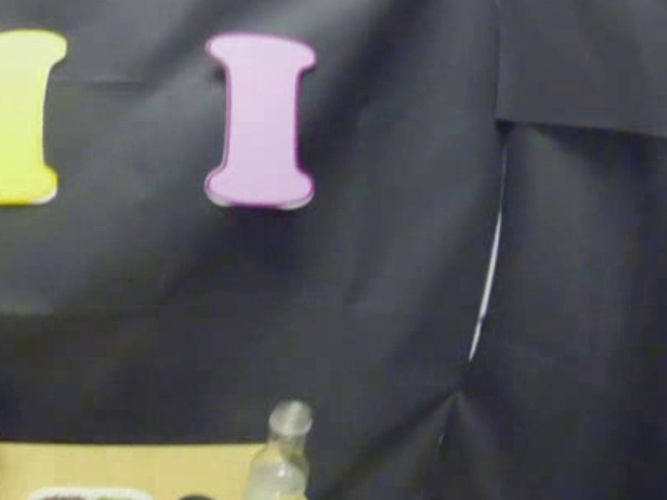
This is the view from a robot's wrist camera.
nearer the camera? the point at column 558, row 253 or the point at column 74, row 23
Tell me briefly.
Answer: It looks like the point at column 74, row 23 is nearer.
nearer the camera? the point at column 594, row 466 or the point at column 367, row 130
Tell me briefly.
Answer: It looks like the point at column 594, row 466 is nearer.
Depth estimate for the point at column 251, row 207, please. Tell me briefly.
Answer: I'd say 78.1 centimeters.
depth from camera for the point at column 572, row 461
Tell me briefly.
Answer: About 70.5 centimeters from the camera.
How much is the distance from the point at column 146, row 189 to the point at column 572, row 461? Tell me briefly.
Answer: Around 79.4 centimeters, point to point.
